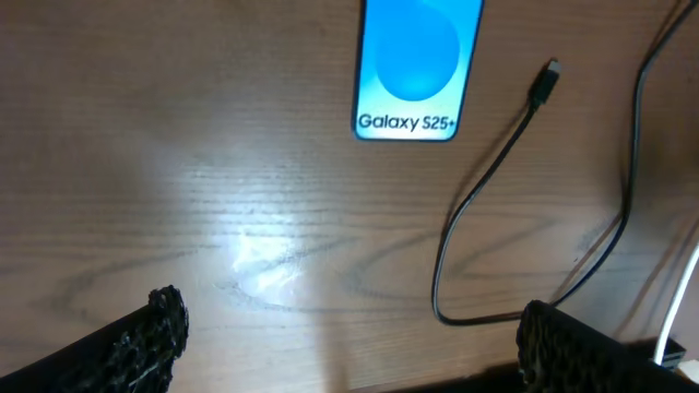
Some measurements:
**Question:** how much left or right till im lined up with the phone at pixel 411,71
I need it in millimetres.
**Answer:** right: 37 mm

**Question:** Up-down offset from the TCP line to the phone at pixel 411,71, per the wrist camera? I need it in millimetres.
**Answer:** up: 45 mm

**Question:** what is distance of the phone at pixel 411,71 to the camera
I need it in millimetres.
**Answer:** 221 mm

